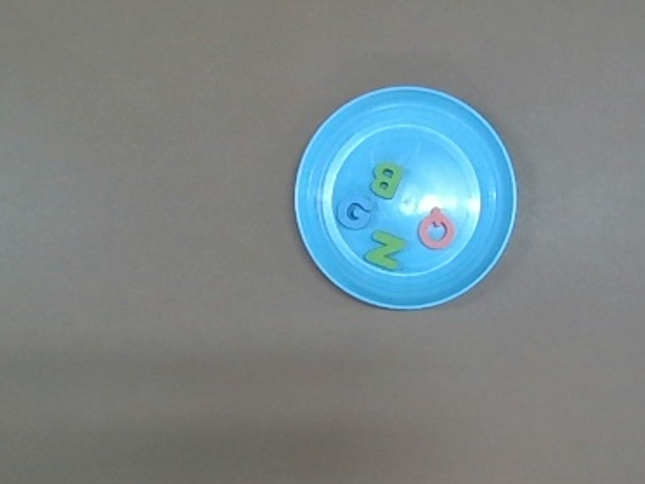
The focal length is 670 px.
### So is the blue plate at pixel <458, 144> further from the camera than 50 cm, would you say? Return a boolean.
True

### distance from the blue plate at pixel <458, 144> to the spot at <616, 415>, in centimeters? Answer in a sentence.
A straight line from the blue plate at pixel <458, 144> to the spot at <616, 415> would be 29.2 cm long.

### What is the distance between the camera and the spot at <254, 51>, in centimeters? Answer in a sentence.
From where the picture was taken, the spot at <254, 51> is about 64.9 cm away.

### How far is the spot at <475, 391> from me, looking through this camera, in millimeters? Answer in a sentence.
The distance from the camera to the spot at <475, 391> is 608 mm.

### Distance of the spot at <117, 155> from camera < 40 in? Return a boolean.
True

